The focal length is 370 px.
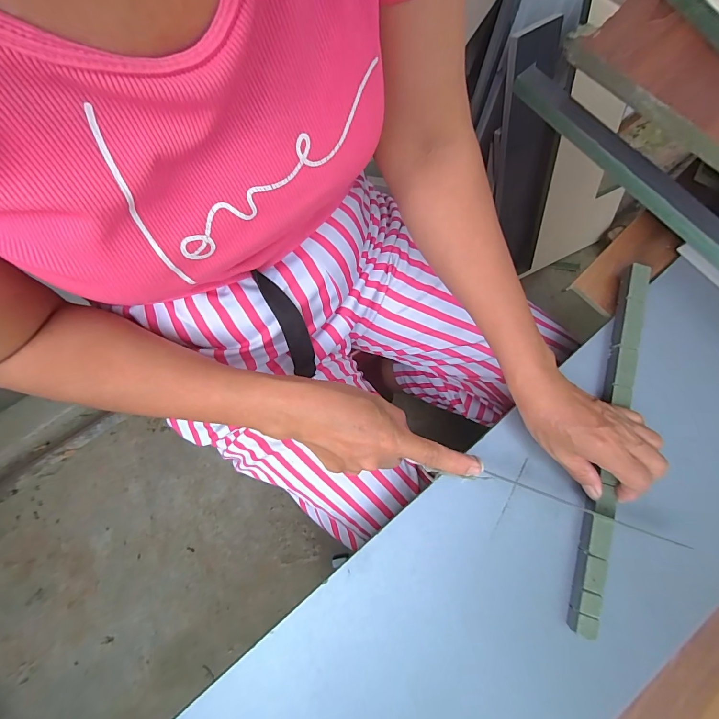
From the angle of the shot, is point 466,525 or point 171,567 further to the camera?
point 171,567

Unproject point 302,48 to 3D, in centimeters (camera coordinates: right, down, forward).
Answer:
(-2.5, -13.9, 16.4)

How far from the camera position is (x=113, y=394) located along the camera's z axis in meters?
0.253

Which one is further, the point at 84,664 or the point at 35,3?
the point at 84,664

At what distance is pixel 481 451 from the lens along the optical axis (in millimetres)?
344

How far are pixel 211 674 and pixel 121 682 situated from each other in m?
0.196

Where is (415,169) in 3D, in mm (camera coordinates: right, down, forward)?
(44, -148, 285)

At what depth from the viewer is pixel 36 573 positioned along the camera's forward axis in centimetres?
83.6

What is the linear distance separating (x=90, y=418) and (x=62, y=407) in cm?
6.6

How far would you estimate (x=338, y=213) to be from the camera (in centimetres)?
32.3

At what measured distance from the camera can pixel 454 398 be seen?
1.726 feet

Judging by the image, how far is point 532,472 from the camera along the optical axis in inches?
13.40

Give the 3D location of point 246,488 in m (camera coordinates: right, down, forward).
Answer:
(-0.273, 0.310, 0.882)

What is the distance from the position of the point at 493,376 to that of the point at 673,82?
1.042 ft

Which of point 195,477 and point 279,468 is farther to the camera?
point 195,477

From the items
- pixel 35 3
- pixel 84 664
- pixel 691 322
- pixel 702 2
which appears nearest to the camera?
pixel 35 3

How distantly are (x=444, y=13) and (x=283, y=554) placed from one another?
3.119 ft

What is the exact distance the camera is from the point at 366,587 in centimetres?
32.7

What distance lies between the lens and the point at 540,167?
78.8cm

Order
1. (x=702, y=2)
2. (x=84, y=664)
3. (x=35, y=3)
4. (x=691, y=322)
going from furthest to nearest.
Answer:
(x=84, y=664)
(x=691, y=322)
(x=702, y=2)
(x=35, y=3)

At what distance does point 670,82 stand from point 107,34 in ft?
1.420

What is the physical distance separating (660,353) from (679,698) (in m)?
0.356

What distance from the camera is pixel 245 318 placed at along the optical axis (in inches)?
12.02
